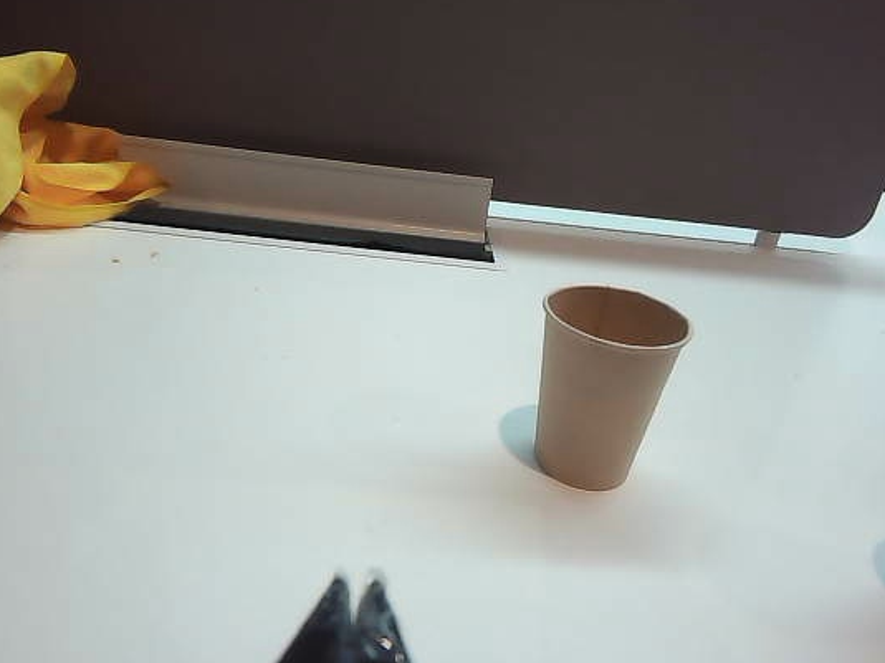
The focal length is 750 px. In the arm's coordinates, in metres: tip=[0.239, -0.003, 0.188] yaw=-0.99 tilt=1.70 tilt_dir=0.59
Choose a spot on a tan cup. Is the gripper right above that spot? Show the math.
Tan cup: at (609, 366)
Where the gripper would land: below the picture
Error right in the picture ~ 0.101 m
Error up in the picture ~ 0.248 m
Picture right, in the arm's axes = (cos(yaw), sin(yaw)) = (cos(-0.99), sin(-0.99)) = (0.549, -0.836)
Picture up, in the arm's axes = (-sin(yaw), cos(yaw)) = (0.836, 0.549)
Move = error right * picture right + error up * picture up = 0.101 * (0.549, -0.836) + 0.248 * (0.836, 0.549) = (0.263, 0.052) m
Goal = tip + move = (0.239, -0.003) + (0.263, 0.052) = (0.502, 0.049) m
Distance to move = sqrt(0.263**2 + 0.052**2) = 0.268 m
Lined up (within 0.02 m)? 0.268 >= 0.02, so no
